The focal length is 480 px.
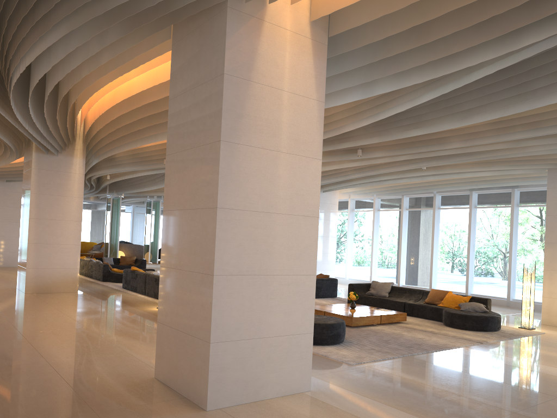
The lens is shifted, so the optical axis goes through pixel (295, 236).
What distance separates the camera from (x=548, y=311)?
10983mm

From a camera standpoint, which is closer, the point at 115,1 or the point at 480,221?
the point at 115,1

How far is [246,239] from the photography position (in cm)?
466

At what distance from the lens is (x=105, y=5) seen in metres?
4.17

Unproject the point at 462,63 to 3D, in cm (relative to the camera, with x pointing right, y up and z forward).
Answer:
(176, 183, 508)

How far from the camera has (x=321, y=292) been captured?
14.0m

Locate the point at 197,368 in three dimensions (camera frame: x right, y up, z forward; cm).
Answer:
(-94, -126, 462)

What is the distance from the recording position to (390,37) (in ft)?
17.3

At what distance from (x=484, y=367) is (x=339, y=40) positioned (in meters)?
4.70

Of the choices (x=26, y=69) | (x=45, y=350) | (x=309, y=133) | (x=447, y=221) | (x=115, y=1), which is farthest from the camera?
(x=447, y=221)

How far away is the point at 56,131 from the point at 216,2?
26.2ft

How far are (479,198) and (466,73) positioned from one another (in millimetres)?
10685

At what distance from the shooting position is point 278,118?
4.87 m

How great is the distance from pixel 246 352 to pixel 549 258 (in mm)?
8934

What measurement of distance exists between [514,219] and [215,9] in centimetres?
1217

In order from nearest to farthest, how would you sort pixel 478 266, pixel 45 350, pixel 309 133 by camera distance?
pixel 309 133 < pixel 45 350 < pixel 478 266

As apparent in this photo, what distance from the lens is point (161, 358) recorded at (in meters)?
5.28

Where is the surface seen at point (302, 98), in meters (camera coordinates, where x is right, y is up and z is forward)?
(0.07, 1.45, 5.05)

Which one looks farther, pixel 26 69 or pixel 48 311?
pixel 48 311

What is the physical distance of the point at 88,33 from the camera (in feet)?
16.4

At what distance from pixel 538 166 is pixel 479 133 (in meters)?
3.15

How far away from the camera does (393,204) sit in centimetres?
1818

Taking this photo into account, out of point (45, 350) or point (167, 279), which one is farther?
point (45, 350)
